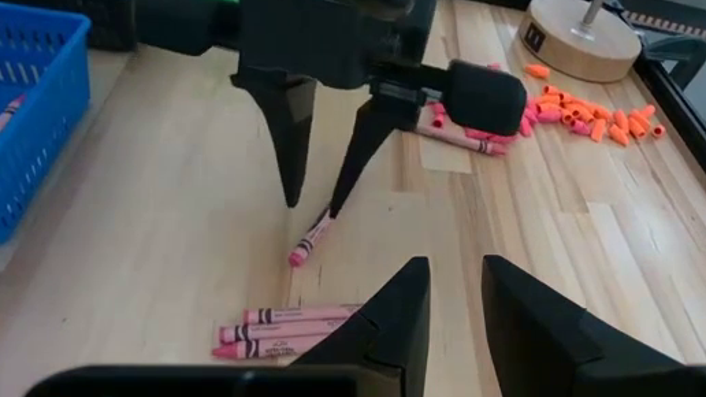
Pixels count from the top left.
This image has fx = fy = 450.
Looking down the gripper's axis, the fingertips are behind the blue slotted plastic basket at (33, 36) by 202 mm.
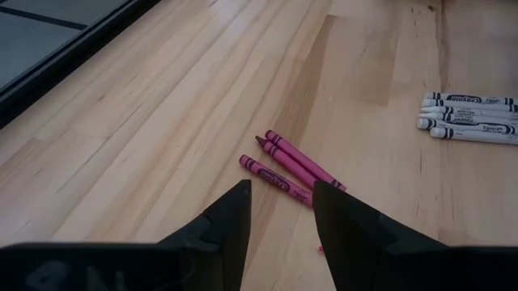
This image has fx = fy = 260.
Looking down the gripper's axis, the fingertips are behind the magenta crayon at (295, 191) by 76 mm.
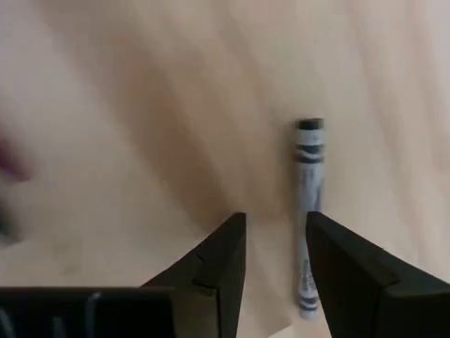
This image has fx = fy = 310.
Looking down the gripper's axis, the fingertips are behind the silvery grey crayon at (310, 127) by 15 mm.
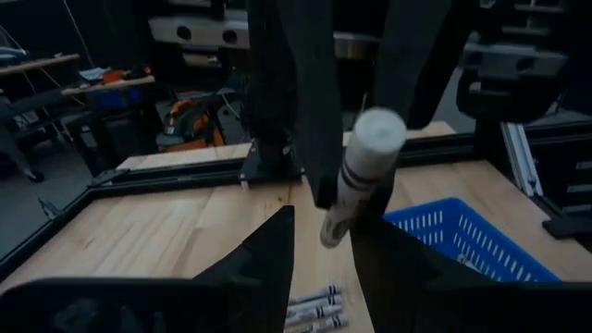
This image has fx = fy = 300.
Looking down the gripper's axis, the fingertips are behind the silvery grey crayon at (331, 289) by 152 mm.
